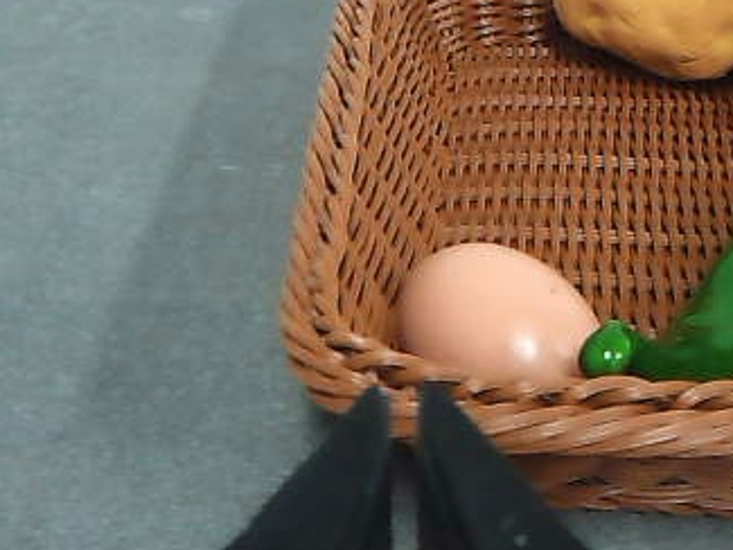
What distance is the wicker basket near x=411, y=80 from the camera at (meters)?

It's about 0.357 m away.

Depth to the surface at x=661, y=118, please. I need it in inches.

That's 14.8 in.

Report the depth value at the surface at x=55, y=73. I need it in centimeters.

Close to 42.3 cm.

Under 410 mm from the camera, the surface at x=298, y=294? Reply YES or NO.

YES

